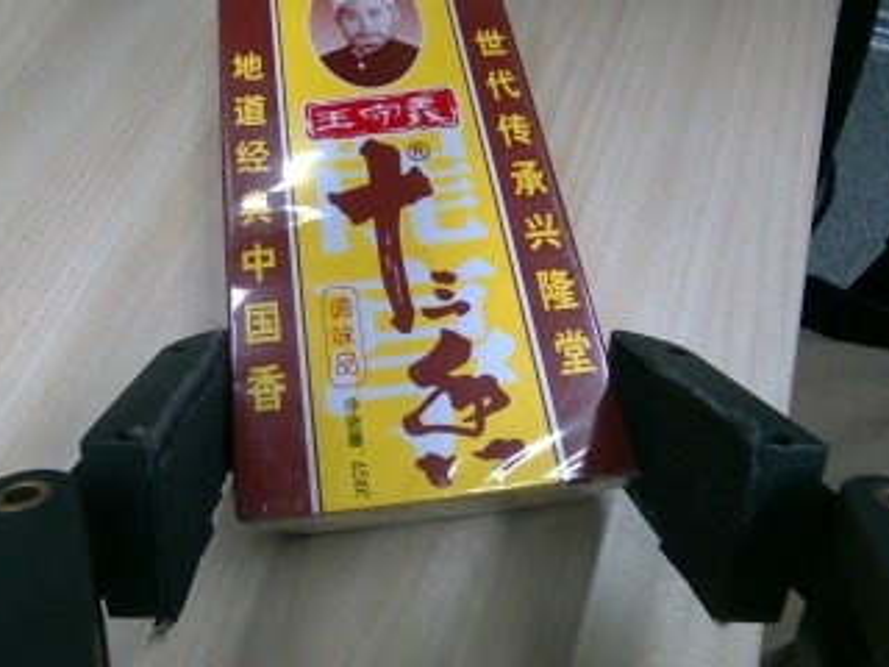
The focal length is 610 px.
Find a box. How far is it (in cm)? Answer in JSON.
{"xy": [426, 409], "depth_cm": 8.9}
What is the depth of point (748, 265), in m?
0.126
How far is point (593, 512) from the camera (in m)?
0.108
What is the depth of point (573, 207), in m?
0.131
